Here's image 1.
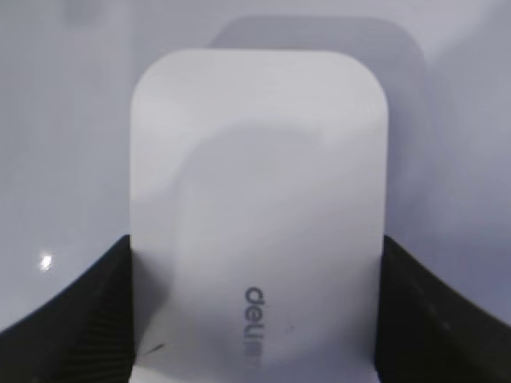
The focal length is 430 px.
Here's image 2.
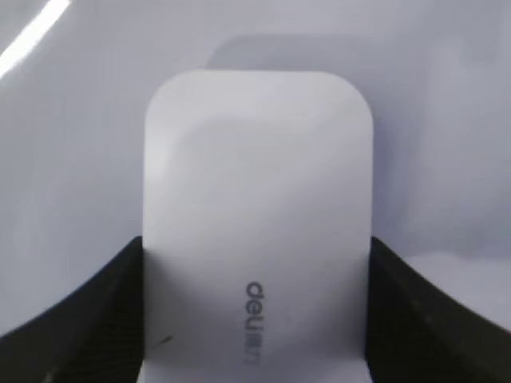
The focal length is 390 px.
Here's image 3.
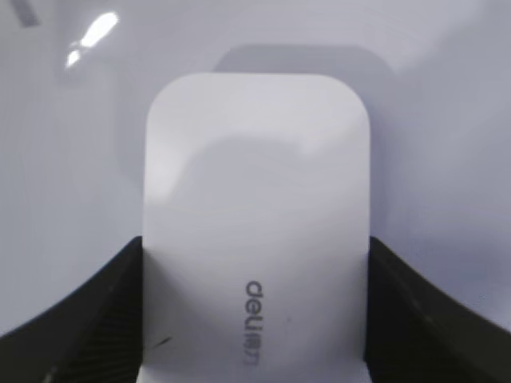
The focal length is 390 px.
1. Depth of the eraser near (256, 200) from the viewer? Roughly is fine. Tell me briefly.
Somewhere near 10 centimetres.
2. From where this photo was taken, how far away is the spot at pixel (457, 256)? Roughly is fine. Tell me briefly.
Maybe 13 centimetres.
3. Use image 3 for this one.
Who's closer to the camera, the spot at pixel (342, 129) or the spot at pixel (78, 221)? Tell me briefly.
The spot at pixel (342, 129) sits closer.
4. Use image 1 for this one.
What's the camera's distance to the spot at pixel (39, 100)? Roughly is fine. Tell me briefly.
13 centimetres.
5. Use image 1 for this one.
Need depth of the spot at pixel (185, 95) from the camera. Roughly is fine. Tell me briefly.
The depth is 10 centimetres.
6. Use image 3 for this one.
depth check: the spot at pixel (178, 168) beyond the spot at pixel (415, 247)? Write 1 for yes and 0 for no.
0
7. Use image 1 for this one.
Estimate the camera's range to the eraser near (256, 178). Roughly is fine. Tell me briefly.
That's 10 centimetres.
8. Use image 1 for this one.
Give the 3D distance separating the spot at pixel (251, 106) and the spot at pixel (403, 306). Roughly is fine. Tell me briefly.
Around 6 centimetres.
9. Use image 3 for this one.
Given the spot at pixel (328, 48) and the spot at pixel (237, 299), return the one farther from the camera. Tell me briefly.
The spot at pixel (328, 48) is further away.
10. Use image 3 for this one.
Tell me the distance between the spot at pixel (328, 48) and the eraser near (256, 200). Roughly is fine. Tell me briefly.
I get 6 centimetres.
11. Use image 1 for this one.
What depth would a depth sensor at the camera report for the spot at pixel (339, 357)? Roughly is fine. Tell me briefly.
Around 11 centimetres.
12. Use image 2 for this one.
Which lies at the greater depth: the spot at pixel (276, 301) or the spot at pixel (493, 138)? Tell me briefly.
The spot at pixel (493, 138), by depth.
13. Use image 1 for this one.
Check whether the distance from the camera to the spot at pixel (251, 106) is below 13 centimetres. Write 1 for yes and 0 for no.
1
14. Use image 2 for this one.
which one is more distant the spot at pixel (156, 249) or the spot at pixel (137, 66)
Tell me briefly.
I'd go with the spot at pixel (137, 66).
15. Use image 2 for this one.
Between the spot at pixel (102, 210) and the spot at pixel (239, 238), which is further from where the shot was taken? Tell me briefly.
Farther: the spot at pixel (102, 210)
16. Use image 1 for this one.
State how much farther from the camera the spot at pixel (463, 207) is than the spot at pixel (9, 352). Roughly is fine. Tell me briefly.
Around 6 centimetres, I think.
